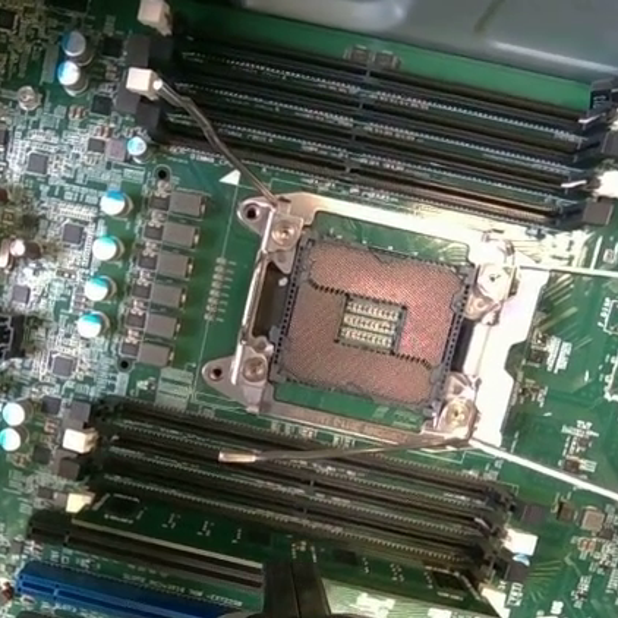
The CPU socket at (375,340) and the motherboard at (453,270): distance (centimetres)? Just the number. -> 3.5
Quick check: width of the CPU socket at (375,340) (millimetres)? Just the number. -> 87
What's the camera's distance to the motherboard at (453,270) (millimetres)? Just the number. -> 193
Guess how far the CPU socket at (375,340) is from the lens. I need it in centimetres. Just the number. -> 19.7
